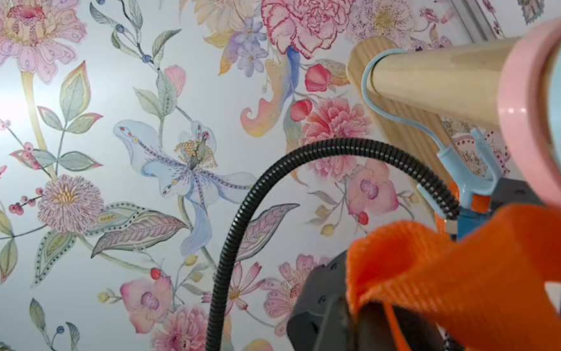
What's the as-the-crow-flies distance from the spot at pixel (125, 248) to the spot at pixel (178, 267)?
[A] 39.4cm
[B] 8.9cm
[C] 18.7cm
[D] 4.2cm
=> [B] 8.9cm
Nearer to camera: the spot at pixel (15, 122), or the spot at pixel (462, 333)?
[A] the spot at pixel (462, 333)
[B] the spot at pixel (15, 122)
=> [A] the spot at pixel (462, 333)
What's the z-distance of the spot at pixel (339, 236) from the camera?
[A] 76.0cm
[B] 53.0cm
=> [A] 76.0cm
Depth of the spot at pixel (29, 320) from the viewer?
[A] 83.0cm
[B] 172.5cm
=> [A] 83.0cm
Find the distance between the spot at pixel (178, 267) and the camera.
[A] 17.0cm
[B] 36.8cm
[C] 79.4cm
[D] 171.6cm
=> [C] 79.4cm
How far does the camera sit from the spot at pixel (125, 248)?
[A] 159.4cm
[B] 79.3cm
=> [B] 79.3cm
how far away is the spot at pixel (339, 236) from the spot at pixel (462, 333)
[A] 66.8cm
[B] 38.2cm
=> [A] 66.8cm
